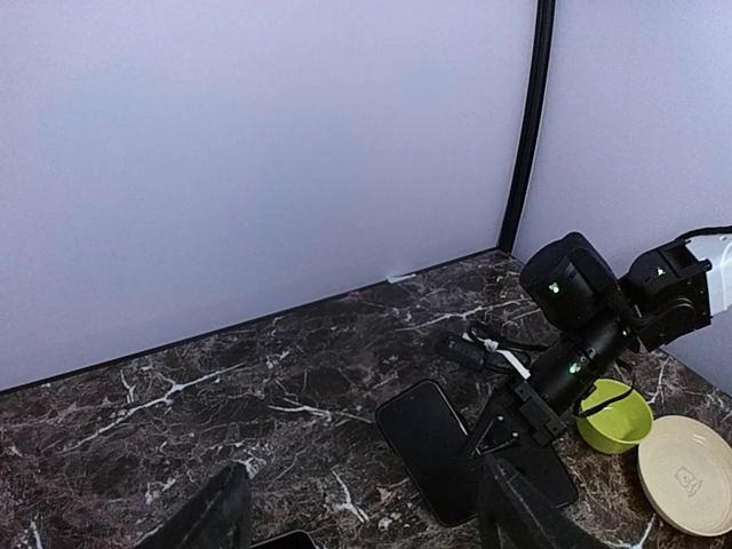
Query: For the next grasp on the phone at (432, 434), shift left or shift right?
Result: Right
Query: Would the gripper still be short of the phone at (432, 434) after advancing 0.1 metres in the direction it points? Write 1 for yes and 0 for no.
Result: 1
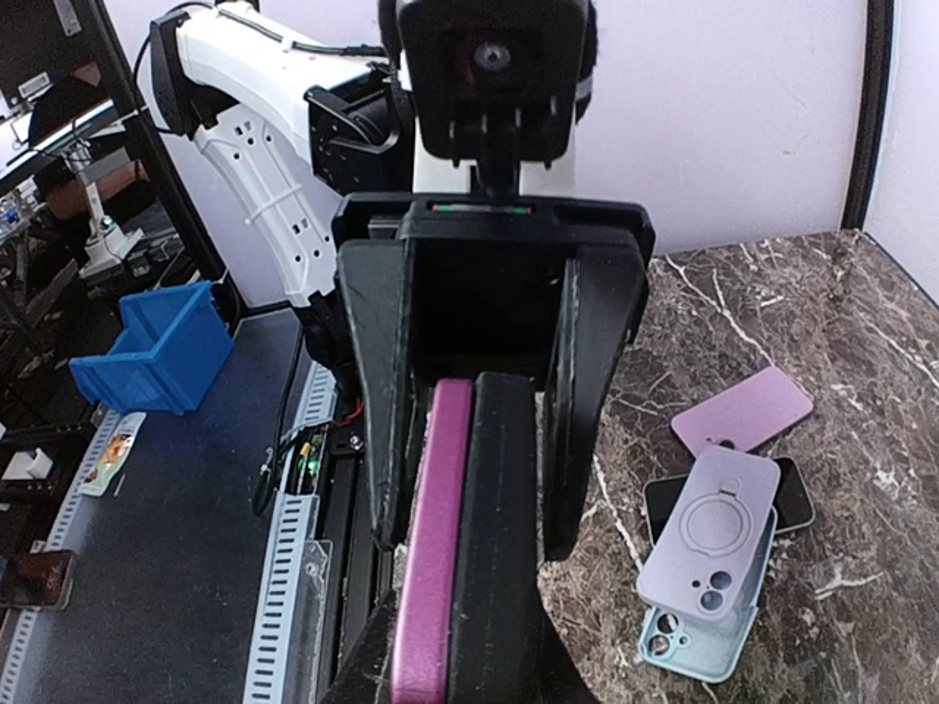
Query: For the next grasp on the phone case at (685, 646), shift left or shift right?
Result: Right
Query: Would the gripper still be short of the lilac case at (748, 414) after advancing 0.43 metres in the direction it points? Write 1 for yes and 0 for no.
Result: 0
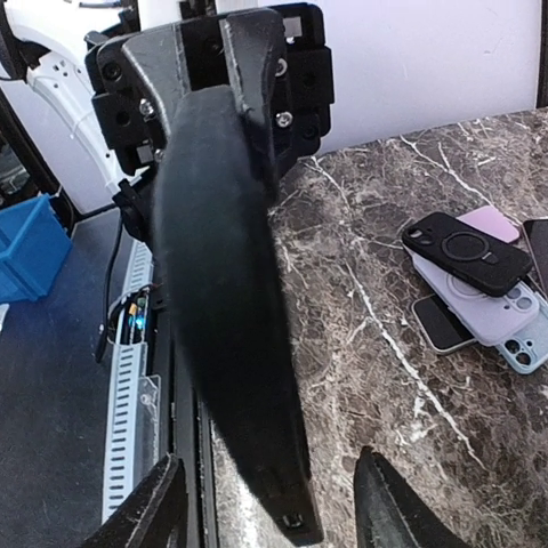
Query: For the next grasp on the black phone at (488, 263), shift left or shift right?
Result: Right
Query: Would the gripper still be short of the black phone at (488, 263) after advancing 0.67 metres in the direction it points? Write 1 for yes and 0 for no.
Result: 0
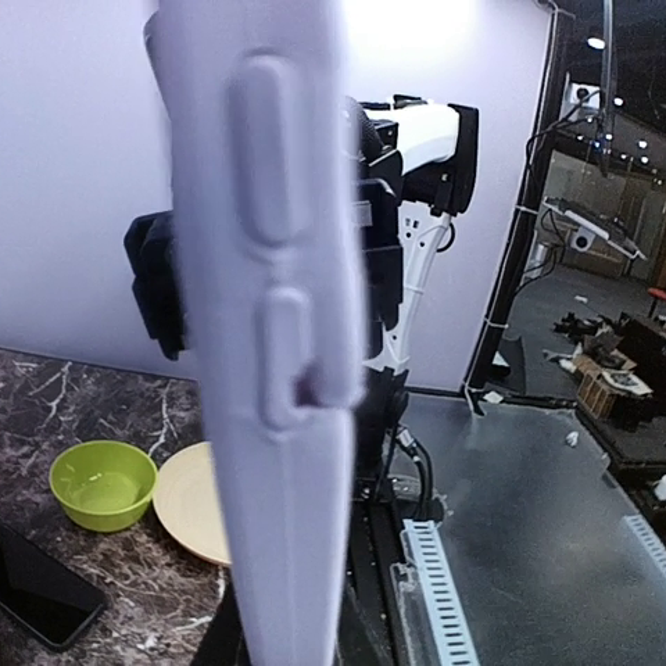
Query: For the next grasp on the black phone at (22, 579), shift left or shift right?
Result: Left
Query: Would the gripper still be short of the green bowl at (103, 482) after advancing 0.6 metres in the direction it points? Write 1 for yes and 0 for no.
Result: 0
